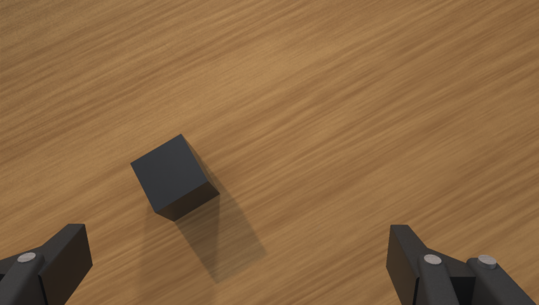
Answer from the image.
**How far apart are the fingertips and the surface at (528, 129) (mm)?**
about 171 mm

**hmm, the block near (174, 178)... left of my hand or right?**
left

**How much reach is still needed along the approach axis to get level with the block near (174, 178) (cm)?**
about 5.4 cm

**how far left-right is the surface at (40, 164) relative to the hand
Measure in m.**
left 0.122 m

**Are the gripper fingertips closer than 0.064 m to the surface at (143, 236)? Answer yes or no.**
no

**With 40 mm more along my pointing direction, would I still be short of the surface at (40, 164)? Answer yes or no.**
yes

